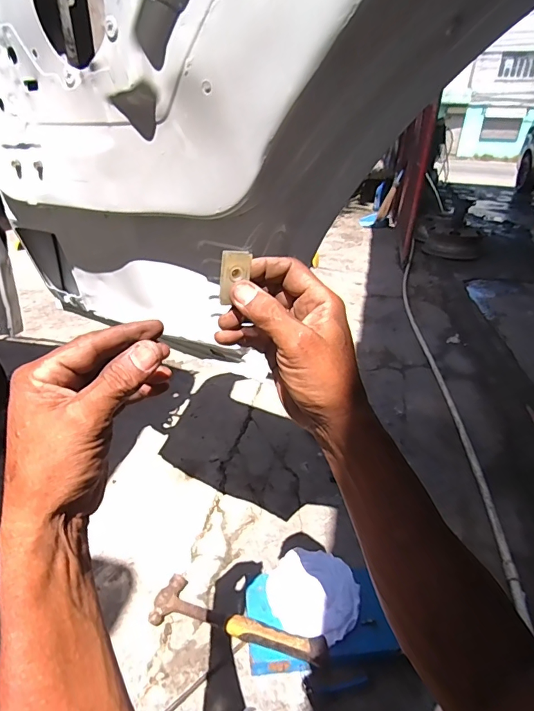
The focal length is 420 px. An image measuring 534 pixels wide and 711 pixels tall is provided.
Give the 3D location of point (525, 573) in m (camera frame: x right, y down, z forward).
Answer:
(0.535, 0.451, 0.869)

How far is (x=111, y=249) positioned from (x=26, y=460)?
356mm

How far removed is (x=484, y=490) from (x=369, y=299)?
1361 mm

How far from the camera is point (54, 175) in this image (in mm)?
464

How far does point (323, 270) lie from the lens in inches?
106.21

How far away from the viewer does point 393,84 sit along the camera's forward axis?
1.048 feet

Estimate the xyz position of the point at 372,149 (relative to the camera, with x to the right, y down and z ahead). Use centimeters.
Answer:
(8.9, -17.5, 35.8)

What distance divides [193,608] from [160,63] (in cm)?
81.4

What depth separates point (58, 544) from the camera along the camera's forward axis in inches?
9.76

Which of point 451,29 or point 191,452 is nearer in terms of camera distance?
point 451,29

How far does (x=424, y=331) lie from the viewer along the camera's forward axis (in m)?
1.93

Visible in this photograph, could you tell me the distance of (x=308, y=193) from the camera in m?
0.40

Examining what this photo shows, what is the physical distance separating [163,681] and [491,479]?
0.88m

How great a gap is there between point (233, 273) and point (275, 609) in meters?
0.65

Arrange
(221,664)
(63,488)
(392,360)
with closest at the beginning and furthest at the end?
1. (63,488)
2. (221,664)
3. (392,360)

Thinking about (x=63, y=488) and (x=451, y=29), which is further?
(x=451, y=29)

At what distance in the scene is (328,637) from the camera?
0.70m

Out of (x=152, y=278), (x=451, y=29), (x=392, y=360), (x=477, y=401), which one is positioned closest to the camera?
(x=451, y=29)

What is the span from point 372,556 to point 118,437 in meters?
1.00

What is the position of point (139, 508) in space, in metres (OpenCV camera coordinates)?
(-0.304, 0.367, 1.005)

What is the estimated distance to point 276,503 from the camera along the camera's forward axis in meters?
1.02

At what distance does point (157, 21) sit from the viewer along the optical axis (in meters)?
0.33

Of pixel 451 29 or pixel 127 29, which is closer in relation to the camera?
pixel 451 29
